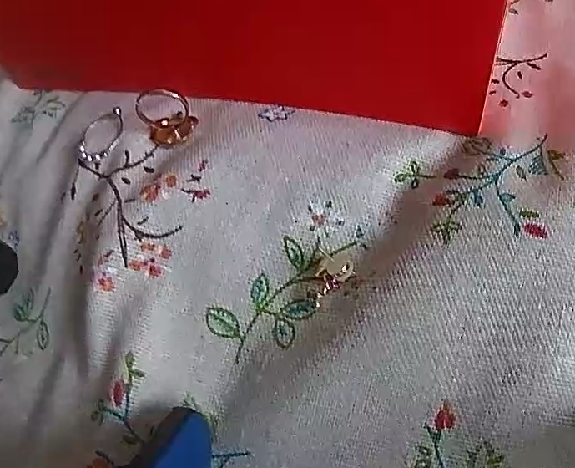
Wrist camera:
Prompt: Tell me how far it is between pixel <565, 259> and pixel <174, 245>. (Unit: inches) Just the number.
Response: 3.9

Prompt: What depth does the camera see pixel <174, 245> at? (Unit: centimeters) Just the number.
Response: 13.6

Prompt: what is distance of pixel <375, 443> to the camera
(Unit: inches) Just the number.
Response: 4.1

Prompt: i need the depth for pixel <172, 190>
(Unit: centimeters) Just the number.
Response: 14.3

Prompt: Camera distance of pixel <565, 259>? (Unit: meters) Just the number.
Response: 0.105

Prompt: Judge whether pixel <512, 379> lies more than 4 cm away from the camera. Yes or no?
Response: yes

